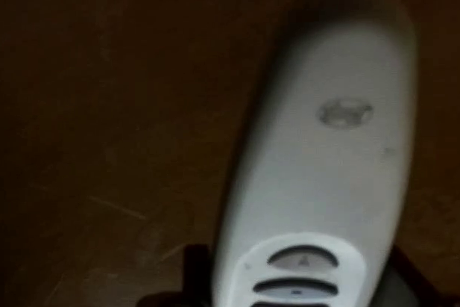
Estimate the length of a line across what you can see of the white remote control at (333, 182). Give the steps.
Physical size ≈ 4.1 cm
Opposite edges: (236, 152), (402, 204)
Apparent size = sqrt((402 - 236)^2 + (204 - 152)^2) = 174 px
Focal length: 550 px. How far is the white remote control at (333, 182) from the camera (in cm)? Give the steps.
Depth = focal length * physical size / apparent size = 550 * 4.1 / 174 = 13.0 cm
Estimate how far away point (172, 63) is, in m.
0.245
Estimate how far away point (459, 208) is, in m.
0.293
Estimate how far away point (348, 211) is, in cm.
12.8
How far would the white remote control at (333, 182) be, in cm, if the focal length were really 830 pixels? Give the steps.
Depth = focal length * physical size / apparent size = 830 * 4.1 / 174 = 19.6 cm
